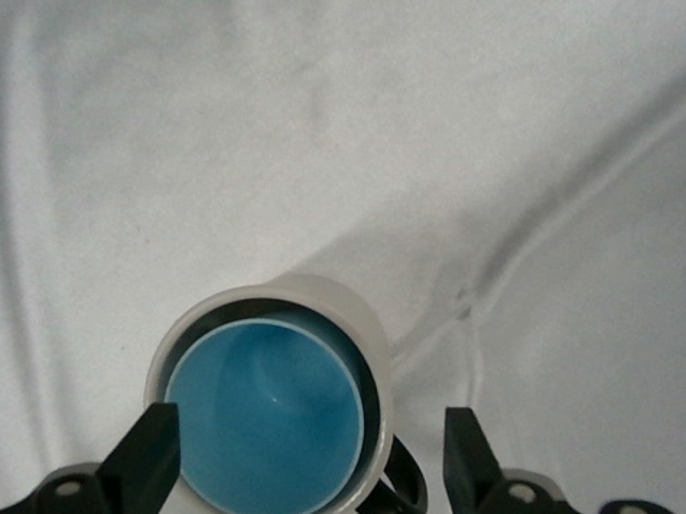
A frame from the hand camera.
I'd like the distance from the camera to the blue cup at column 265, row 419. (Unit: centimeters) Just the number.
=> 23.8
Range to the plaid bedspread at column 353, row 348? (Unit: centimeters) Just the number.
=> Plaid bedspread not found.
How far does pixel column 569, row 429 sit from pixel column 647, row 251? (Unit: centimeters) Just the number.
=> 9.5
